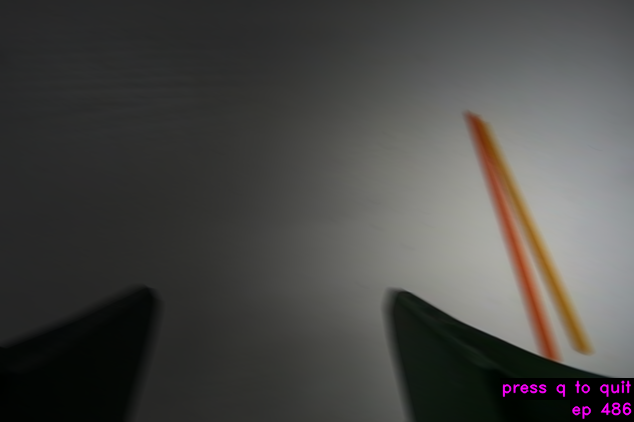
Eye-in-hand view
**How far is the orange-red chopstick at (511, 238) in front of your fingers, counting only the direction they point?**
10.8 centimetres

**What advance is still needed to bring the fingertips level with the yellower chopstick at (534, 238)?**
11.0 centimetres

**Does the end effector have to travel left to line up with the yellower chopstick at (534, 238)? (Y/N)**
N

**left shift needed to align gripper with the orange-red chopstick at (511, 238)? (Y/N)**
N

